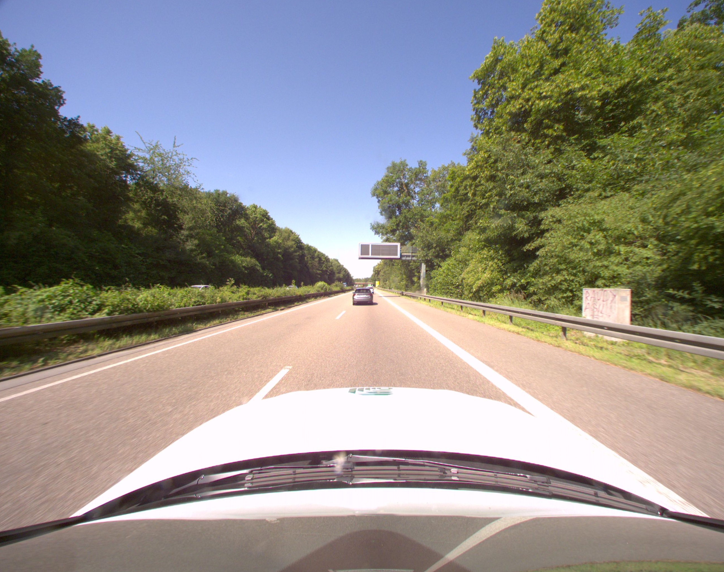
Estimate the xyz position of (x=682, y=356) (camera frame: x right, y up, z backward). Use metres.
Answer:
(5.97, -1.29, -4.95)

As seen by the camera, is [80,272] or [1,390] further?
[80,272]

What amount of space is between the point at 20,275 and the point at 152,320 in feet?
65.2

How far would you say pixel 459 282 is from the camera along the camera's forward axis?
64.0ft

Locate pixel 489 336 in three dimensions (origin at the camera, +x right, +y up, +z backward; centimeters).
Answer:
(376, -146, -792)

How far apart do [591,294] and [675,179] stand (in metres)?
3.08

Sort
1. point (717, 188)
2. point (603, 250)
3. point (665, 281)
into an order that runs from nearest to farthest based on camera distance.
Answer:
point (717, 188) → point (665, 281) → point (603, 250)

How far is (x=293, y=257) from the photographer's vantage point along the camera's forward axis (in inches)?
3025

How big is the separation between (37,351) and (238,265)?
45013 millimetres

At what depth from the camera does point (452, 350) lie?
6.24 metres

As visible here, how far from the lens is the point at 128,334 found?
782 centimetres

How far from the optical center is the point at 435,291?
28.3 meters

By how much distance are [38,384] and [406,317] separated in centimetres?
1118

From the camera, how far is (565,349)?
6.17 meters

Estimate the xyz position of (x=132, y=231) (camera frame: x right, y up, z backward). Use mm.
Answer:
(-30045, 7001, -36236)

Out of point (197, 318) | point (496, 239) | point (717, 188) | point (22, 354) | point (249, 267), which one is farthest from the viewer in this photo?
point (249, 267)

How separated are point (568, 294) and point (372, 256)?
1100 inches

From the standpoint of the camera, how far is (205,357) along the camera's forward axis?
5931mm

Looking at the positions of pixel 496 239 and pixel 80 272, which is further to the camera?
pixel 80 272

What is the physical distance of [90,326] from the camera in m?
6.72

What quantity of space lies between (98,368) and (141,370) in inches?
38.4

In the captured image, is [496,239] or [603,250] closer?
[603,250]

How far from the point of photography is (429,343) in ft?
23.3
